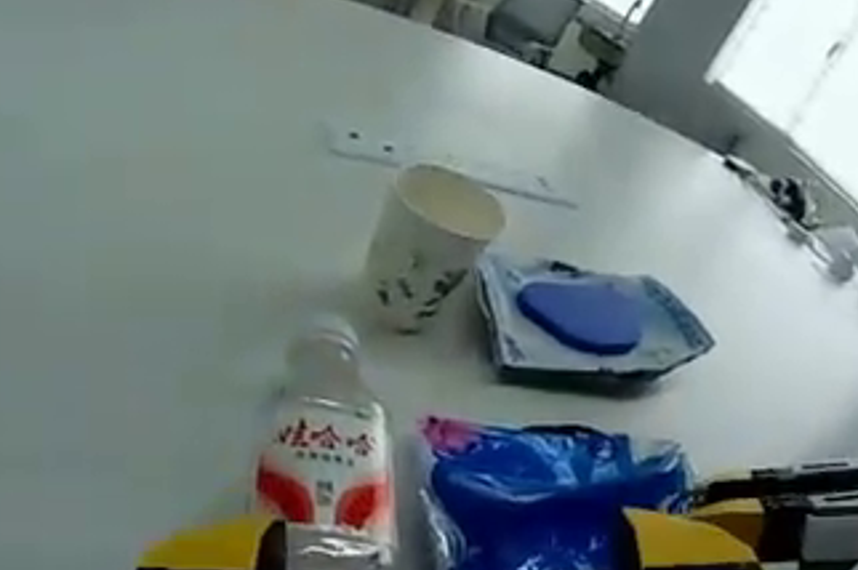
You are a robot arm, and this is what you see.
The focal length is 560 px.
Query: Tell me the width of the paper cup in the real world. I need it in millimeters. A rough figure will do.
Result: Approx. 56 millimeters
Query: I want the one farther from the camera, the paper cup or the bottle at (321,478).
Result: The paper cup
Query: Roughly how long would you say the paper cup is? I need it in millimeters. A rough figure will do.
Result: Approx. 90 millimeters
Query: How long would a straight line from the paper cup at (406,251) to the bottle at (321,478) be? I need it in millimeters. A rough figure will do.
Result: Approx. 146 millimeters
